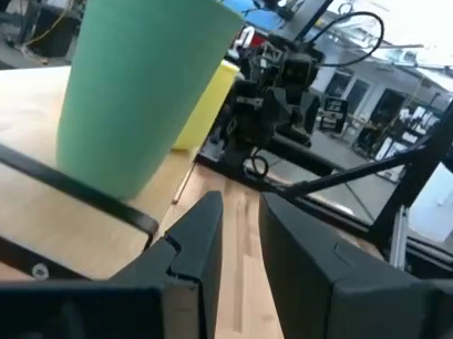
**Determine which is closer to the fingertips between the green cup and the yellow mug.**
Between the green cup and the yellow mug, my fingertips are closest to the green cup.

